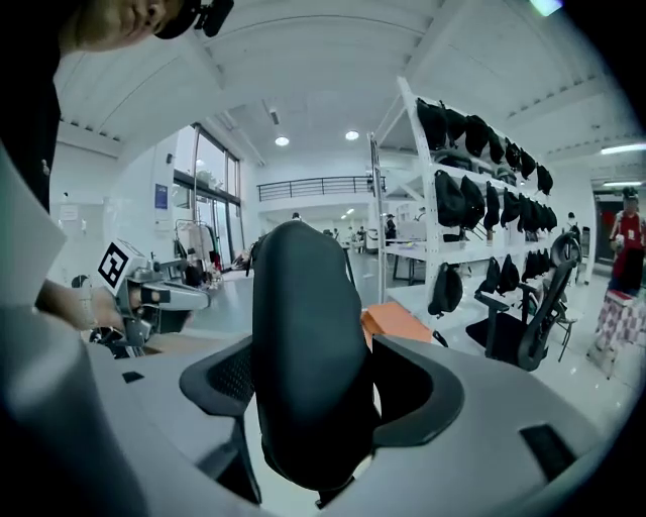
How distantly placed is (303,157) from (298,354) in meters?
6.21

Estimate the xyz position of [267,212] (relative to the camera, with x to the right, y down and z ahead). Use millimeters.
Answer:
(-1942, -1714, 5237)

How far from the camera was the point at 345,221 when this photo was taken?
5.76 m

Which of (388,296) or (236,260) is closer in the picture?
(388,296)

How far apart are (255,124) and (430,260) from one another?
521.6 centimetres

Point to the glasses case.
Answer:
[303,322]

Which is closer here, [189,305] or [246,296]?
[189,305]

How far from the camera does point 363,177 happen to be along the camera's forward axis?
207.53 inches

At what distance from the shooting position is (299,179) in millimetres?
5109

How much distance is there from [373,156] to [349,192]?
182.73 inches

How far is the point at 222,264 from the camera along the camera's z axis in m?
3.52

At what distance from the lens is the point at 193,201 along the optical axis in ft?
8.57

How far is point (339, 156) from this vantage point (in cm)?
504.0

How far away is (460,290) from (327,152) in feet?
19.85

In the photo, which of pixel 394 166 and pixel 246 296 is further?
pixel 394 166

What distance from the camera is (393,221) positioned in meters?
4.72

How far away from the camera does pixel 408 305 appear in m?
0.93

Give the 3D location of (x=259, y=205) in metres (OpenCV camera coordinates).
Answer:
(-2.218, -1.956, 5.106)
